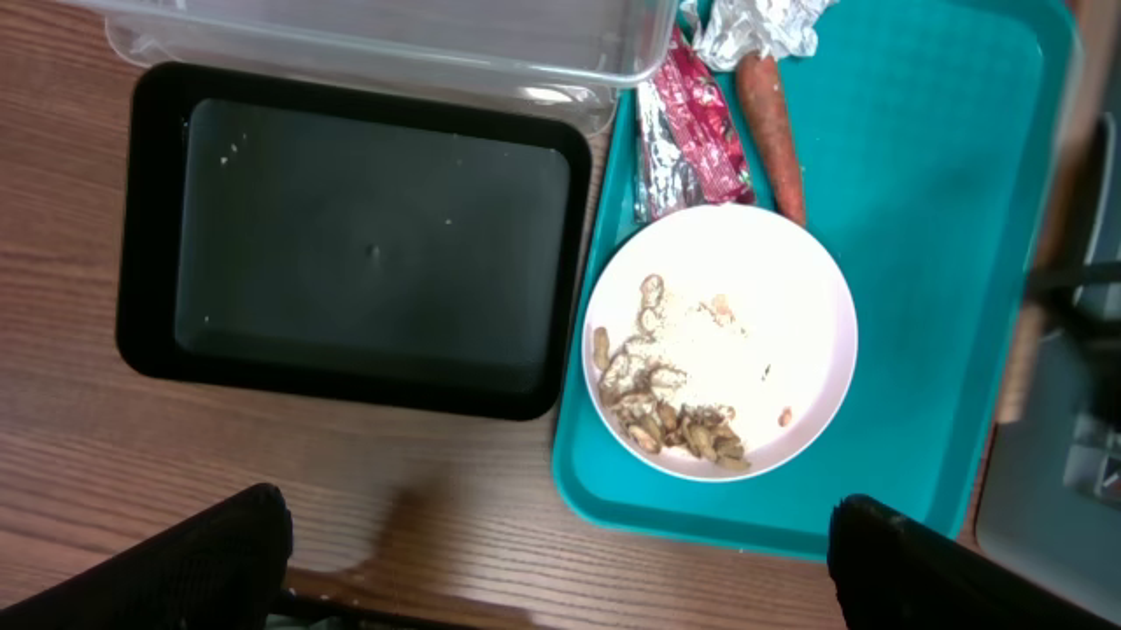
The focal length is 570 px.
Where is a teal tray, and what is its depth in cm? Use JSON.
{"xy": [929, 90], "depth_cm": 39.0}
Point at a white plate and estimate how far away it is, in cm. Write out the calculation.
Location: (729, 251)
Edges: (582, 343), (855, 343)
Apparent size = 855 − 582 = 273 px
True size ≈ 18.6 cm
Distance from the camera = focal length × true size ÷ apparent size = 570 × 18.6 ÷ 273 = 38.8 cm
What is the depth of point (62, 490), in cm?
38.2
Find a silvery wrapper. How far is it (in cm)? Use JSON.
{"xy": [764, 27], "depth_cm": 34.9}
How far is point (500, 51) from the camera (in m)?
0.367
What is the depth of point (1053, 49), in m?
0.386
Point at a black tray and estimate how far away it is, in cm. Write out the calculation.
Location: (356, 219)
Edges: (125, 215), (579, 268)
Apparent size = √((579 − 125)² + (268 − 215)²) = 457 px
True size ≈ 27.9 cm
Distance from the camera = focal length × true size ÷ apparent size = 570 × 27.9 ÷ 457 = 34.8 cm
